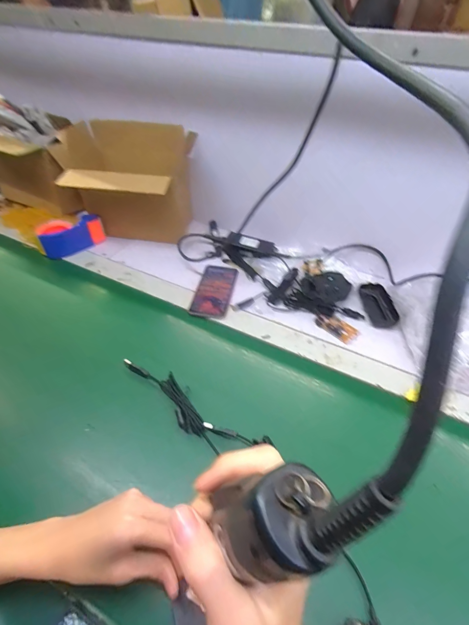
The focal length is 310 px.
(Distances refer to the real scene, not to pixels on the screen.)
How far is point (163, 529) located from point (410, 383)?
0.42 m

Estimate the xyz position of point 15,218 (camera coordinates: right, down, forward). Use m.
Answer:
(-0.569, -0.243, 0.797)

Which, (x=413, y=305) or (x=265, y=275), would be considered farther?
(x=265, y=275)

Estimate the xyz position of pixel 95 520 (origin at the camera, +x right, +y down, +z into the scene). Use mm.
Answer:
(-136, 203, 300)

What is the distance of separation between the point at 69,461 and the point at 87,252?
47.0 cm

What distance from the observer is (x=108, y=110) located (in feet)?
2.77

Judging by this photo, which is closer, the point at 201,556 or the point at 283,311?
the point at 201,556

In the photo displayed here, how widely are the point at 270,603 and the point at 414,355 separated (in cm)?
47.4

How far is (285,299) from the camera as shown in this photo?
62.0cm

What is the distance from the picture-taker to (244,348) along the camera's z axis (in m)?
0.58

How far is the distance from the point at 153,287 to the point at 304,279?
0.32m

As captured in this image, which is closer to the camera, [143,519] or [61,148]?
[143,519]

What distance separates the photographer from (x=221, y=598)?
135 mm

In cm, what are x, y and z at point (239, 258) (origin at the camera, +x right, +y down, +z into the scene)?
(1.1, -12.6, 71.5)

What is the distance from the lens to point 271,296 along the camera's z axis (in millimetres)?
624

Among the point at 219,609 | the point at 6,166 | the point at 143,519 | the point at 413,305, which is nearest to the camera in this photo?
the point at 219,609

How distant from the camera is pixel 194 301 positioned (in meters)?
0.61

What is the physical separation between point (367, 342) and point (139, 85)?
78.8 cm

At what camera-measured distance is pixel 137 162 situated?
0.77 meters

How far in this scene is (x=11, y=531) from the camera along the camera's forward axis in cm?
31.2

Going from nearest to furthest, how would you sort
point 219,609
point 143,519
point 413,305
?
point 219,609
point 143,519
point 413,305

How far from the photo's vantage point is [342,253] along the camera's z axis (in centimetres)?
65.8
